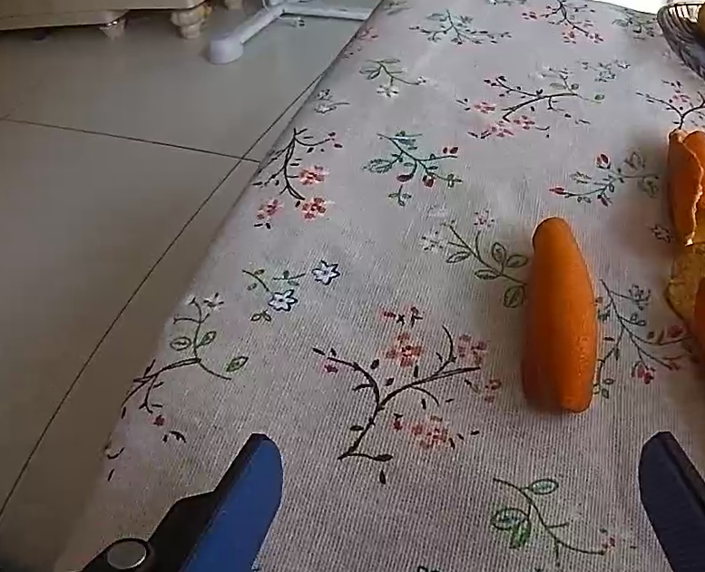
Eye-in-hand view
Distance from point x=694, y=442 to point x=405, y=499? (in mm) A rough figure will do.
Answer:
86 millimeters
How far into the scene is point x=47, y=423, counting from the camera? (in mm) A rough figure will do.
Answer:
652 millimeters
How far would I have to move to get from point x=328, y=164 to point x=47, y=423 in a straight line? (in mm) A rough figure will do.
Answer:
632 millimeters
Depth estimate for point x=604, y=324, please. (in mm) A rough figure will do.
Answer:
166 millimeters
